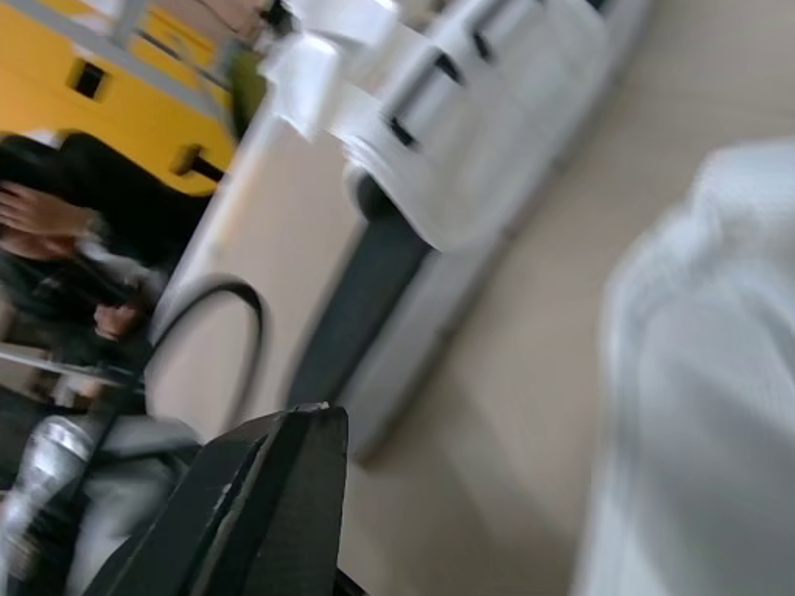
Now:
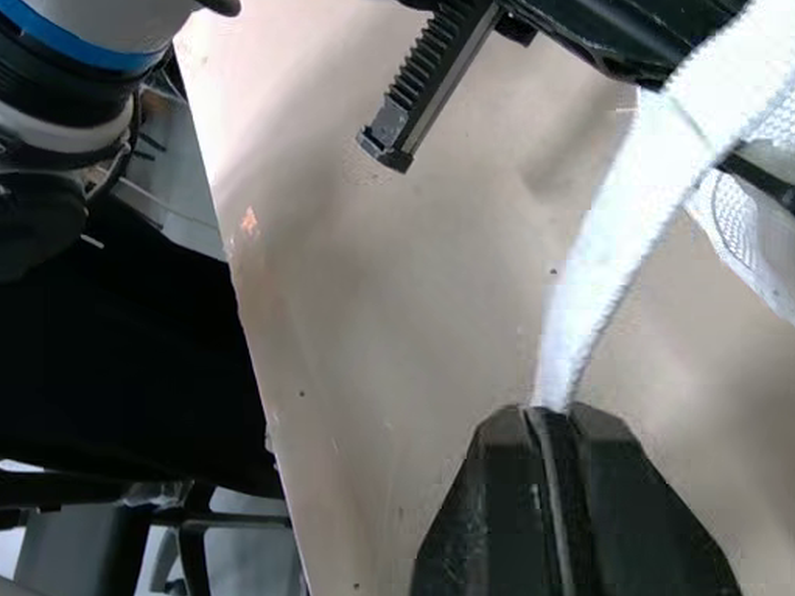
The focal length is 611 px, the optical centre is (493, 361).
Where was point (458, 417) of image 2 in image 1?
out of view
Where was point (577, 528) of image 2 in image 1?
on the gripper
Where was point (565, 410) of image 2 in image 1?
on the gripper
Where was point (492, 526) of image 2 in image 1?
on the gripper
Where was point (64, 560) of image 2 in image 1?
out of view
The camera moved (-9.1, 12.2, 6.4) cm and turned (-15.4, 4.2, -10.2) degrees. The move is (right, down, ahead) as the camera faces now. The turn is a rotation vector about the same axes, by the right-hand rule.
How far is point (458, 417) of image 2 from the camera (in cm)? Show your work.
In image 1: out of view, so can't triangulate
Estimated depth ≈ 15.8 cm
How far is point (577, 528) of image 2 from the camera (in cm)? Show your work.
In image 1: it moves with the camera, so can't triangulate
Estimated depth ≈ 6.3 cm
